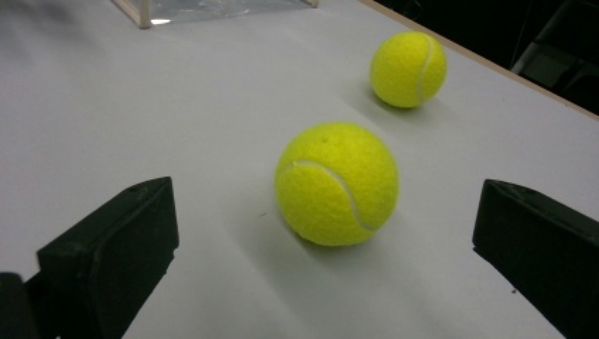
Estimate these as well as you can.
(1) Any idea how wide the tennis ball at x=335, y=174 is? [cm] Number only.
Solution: 6.2
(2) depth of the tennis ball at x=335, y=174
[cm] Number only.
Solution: 13.8
